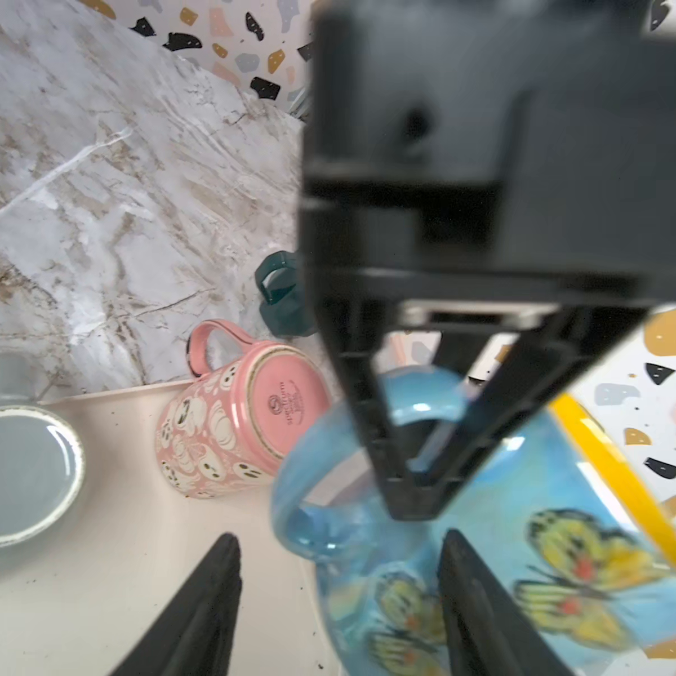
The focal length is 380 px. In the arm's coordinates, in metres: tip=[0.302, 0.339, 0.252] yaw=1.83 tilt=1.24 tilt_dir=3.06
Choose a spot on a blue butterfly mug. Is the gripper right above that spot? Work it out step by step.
Blue butterfly mug: at (573, 536)
Going straight down, the gripper lands at: (69, 602)
Gap right in the picture ≈ 0.045 m
Gap up in the picture ≈ 0.003 m
Picture right, in the arm's axes = (cos(yaw), sin(yaw)) = (cos(1.83), sin(1.83)) = (-0.256, 0.967)
Picture up, in the arm's axes = (-sin(yaw), cos(yaw)) = (-0.967, -0.256)
Move = gap right · picture right + gap up · picture up = 0.045 · (-0.256, 0.967) + 0.003 · (-0.967, -0.256) = (-0.014, 0.043) m
Target = tip + move = (0.302, 0.339) + (-0.014, 0.043) = (0.288, 0.382) m
Length of the move = √((-0.014)² + 0.043²) = 0.045 m
Lined up (within 0.02 m)? 0.045 ≥ 0.02, so no
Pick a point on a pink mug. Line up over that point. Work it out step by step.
Pink mug: at (231, 426)
Going straight down, the gripper lands at: (69, 602)
Gap right in the picture ≈ 0.029 m
Gap up in the picture ≈ 0.077 m
Picture right, in the arm's axes = (cos(yaw), sin(yaw)) = (cos(1.83), sin(1.83)) = (-0.256, 0.967)
Picture up, in the arm's axes = (-sin(yaw), cos(yaw)) = (-0.967, -0.256)
Move = gap right · picture right + gap up · picture up = 0.029 · (-0.256, 0.967) + 0.077 · (-0.967, -0.256) = (-0.082, 0.008) m
Target = tip + move = (0.302, 0.339) + (-0.082, 0.008) = (0.220, 0.347) m
Length of the move = √((-0.082)² + 0.008²) = 0.082 m
Lined up to begin with (within 0.02 m)? 0.082 ≥ 0.02, so no
